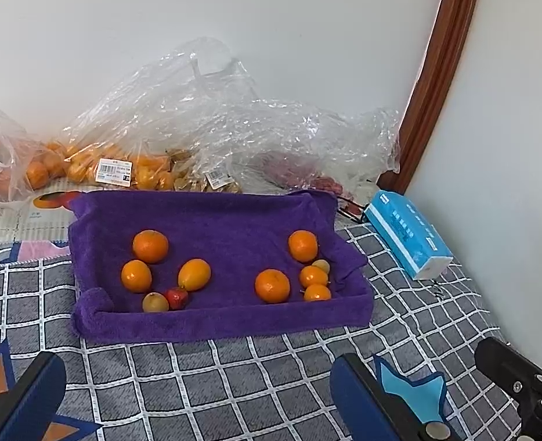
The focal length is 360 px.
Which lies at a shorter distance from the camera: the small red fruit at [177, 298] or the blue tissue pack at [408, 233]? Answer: small red fruit
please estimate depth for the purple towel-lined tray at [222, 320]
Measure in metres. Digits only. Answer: 0.333
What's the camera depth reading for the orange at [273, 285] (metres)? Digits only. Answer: 0.393
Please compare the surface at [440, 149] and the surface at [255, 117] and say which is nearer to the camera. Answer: surface at [255, 117]
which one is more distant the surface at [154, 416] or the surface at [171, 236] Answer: surface at [171, 236]
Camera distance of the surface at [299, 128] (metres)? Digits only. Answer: 0.462
